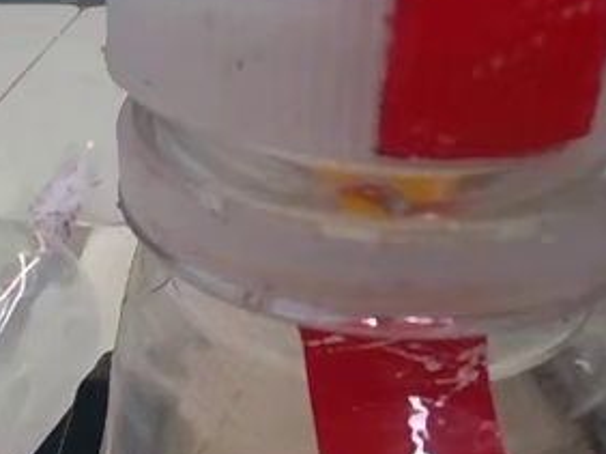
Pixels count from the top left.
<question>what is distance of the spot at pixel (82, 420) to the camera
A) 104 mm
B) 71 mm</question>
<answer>B) 71 mm</answer>
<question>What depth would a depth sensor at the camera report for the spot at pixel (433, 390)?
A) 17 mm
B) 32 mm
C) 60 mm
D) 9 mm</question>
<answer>C) 60 mm</answer>
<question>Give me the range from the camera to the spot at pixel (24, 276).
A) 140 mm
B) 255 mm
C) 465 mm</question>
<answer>B) 255 mm</answer>
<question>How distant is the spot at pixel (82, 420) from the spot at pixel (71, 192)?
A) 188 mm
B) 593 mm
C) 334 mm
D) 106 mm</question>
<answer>C) 334 mm</answer>
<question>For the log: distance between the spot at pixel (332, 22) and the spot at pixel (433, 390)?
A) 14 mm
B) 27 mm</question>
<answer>B) 27 mm</answer>
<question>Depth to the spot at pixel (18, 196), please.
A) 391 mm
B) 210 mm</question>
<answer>A) 391 mm</answer>
